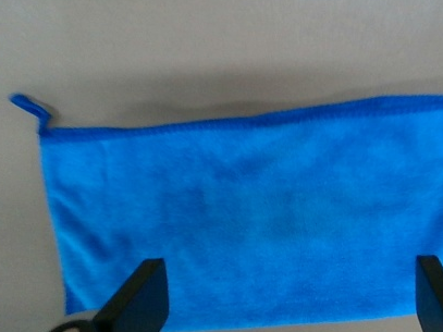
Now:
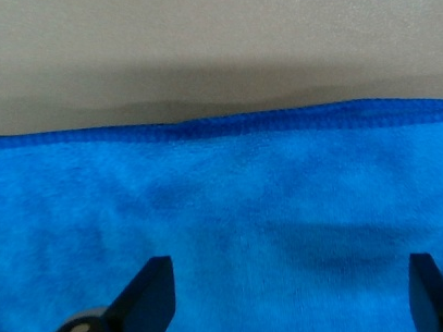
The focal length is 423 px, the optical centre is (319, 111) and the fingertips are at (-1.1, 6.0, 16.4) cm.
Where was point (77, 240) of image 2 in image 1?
[187, 198]
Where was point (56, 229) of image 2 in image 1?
[173, 190]
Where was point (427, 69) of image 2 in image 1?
[424, 73]
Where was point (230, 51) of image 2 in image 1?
[290, 65]
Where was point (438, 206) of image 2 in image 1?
[434, 167]
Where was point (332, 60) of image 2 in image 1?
[359, 68]
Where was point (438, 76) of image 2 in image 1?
[432, 78]
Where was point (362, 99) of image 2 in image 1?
[382, 96]
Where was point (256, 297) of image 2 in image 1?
[310, 235]
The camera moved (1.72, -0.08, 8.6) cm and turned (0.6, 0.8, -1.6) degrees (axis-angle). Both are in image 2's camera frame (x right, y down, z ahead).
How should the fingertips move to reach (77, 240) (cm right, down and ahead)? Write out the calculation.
In image 1: (187, 198)
Lens distortion: small
Without the rotation = (187, 198) rotated by (-0.6, -0.8, 1.6) degrees = (178, 199)
Disparity in x = 178 - 77 = 101 px
Pixels from centre = 178 - 319 = -141 px
Depth = (focal length · move right - pixels from centre · move ahead) / disparity = (423 · 1.72 - (-141) · 8.6) / 101 = (727.56 - (-1212.6)) / 101 = 1940.16 / 101 = 19.2 cm
Right of the camera = (x - centre x) · depth / focal length = (77 - 319) · 19.2 / 423 = -11.0 cm
Down from the camera = (y - centre y) · depth / focal length = (240 - 111) · 19.2 / 423 = 5.9 cm
From the fingertips = (right, down, depth) - fingertips = (-11.0, 5.9, 19.2) - (-1.1, 6.0, 16.4) = (-9.9, -0.1, 2.8) cm
Is that point where the fingertips would close? no
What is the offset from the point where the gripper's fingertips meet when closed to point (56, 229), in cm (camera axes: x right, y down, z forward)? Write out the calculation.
In image 1: (173, 190)
Lens distortion: small
Without the rotation = (173, 190) rotated by (-0.6, -0.8, 1.6) degrees = (164, 191)
Disparity in x = 164 - 56 = 108 px
Pixels from centre = 164 - 319 = -155 px
Depth = (focal length · move right - pixels from centre · move ahead) / disparity = (423 · 1.72 - (-155) · 8.6) / 108 = (727.56 - (-1333)) / 108 = 2060.56 / 108 = 19.1 cm
Right of the camera = (x - centre x) · depth / focal length = (56 - 319) · 19.1 / 423 = -11.9 cm
Down from the camera = (y - centre y) · depth / focal length = (229 - 111) · 19.1 / 423 = 5.3 cm
From the fingertips = (right, down, depth) - fingertips = (-11.9, 5.3, 19.1) - (-1.1, 6.0, 16.4) = (-10.8, -0.7, 2.7) cm
Is that point where the fingertips would close? no
